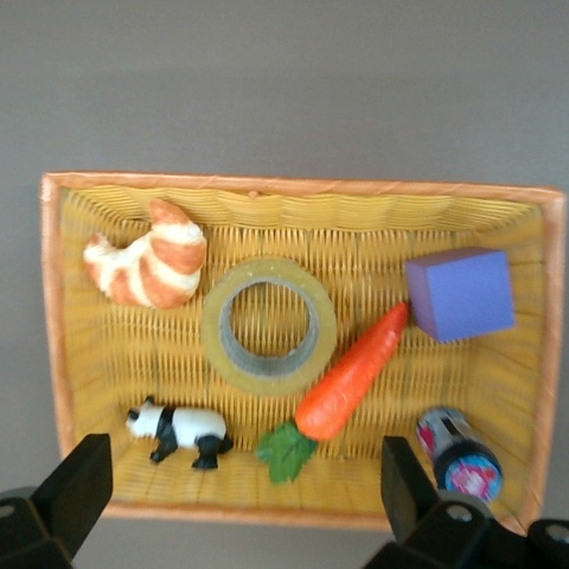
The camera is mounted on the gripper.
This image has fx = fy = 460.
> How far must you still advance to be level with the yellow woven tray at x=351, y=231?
248 mm
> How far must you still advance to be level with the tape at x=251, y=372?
215 mm
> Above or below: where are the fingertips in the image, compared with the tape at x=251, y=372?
below
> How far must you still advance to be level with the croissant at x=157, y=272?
207 mm
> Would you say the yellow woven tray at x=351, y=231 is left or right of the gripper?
right
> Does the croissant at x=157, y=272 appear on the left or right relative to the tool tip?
left
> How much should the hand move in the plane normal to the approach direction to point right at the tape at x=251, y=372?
9 mm to the left, then 26 mm down
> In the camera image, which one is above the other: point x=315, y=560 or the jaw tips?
the jaw tips
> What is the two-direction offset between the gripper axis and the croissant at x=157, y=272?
84 mm to the left, then 58 mm up
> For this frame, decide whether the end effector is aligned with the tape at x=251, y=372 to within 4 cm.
yes
